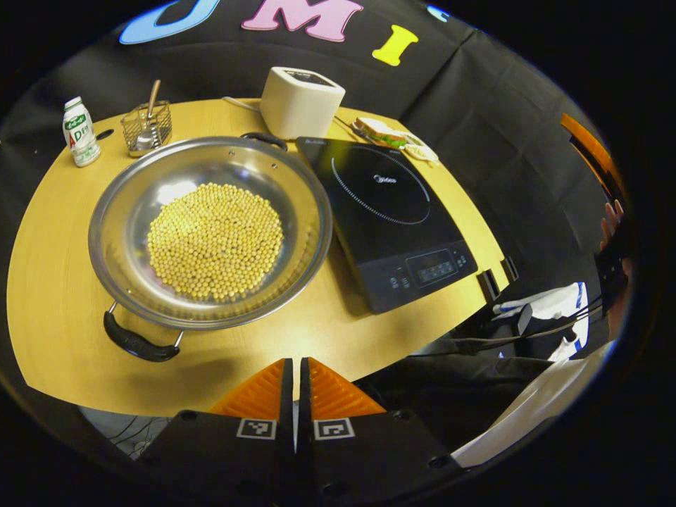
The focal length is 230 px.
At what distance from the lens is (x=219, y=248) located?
23.9cm

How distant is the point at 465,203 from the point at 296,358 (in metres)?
0.642

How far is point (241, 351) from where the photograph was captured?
209 millimetres

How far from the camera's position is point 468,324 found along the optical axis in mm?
1110

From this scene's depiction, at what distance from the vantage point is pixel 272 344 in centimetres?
22.6

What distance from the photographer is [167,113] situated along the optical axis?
0.262 meters

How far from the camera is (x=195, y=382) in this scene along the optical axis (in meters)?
0.168

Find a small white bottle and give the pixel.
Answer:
(80, 132)

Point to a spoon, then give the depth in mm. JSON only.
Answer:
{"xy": [147, 127], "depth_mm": 228}

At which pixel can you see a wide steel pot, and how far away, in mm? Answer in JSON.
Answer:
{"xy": [127, 210], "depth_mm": 182}

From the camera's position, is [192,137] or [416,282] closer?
[416,282]

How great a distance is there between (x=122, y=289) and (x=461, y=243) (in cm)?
48.4

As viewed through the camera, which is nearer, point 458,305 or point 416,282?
point 416,282

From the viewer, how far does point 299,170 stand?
0.886 feet

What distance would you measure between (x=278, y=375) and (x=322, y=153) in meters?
0.366

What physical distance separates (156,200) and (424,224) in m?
0.400

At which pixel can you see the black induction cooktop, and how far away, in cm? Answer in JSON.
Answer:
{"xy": [391, 219], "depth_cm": 32.0}

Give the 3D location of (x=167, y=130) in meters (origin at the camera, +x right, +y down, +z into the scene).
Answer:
(-0.323, -0.290, 0.288)

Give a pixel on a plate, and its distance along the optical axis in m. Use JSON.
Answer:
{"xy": [422, 151], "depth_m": 0.604}

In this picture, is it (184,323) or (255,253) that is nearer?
(184,323)

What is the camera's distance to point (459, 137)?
2.632ft

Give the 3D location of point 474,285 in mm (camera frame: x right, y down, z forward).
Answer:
(296, 73, 413)

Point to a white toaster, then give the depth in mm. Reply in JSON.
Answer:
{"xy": [299, 103], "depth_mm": 329}
